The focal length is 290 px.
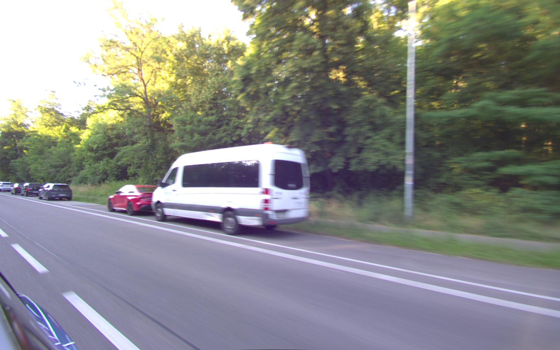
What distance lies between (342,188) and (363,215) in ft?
8.48

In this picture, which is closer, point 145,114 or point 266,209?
point 266,209

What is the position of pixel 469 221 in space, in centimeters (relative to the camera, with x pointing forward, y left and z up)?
(989, -658, -157)

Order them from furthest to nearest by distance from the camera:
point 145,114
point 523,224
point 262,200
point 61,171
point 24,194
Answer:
point 61,171 > point 24,194 > point 145,114 > point 523,224 > point 262,200

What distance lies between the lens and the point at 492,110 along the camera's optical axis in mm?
10055

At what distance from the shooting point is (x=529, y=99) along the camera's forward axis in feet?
32.5

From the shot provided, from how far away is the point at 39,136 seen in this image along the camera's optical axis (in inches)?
2154

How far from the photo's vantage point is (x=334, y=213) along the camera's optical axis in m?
13.3

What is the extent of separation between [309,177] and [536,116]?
7.62 meters

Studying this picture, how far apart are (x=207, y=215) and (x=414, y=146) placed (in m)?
8.33

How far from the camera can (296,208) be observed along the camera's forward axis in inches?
328

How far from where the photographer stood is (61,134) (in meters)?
59.2

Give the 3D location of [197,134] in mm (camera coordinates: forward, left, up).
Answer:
(24058, 6452, 3218)

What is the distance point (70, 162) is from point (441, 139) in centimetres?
5432

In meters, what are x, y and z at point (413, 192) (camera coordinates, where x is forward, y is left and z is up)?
(13.15, -6.22, -0.80)

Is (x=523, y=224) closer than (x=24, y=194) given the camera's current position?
Yes

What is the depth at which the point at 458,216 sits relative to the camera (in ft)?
34.1

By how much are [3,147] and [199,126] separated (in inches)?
3273

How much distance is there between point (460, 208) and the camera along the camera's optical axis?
10664 millimetres

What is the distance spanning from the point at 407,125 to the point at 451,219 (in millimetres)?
4342

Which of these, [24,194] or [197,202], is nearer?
[197,202]

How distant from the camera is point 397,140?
1220 centimetres

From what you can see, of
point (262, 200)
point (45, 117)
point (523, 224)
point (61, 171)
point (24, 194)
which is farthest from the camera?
point (45, 117)
